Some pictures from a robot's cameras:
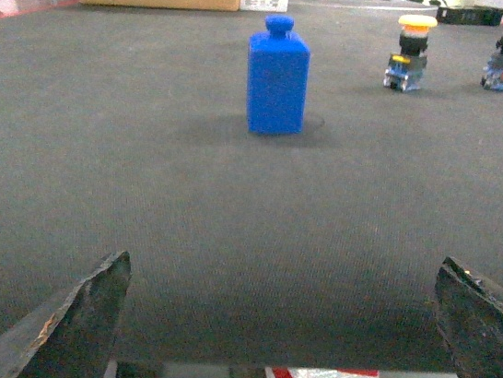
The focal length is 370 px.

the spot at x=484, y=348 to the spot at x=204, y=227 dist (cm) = 16.0
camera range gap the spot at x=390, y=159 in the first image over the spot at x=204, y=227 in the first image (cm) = 7.3
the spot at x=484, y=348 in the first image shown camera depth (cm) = 8.0
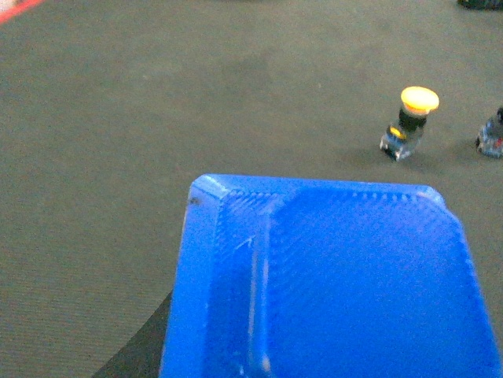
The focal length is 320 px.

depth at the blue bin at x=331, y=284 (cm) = 6.5
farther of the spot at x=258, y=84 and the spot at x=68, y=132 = spot at x=258, y=84
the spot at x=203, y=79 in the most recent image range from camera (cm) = 52.8
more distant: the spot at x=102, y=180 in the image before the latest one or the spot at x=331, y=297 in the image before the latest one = spot at x=102, y=180 in the image before the latest one
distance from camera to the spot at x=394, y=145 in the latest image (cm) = 38.5
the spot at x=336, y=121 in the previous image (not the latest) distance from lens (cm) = 35.2
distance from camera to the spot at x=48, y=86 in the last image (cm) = 49.9
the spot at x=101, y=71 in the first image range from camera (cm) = 48.6
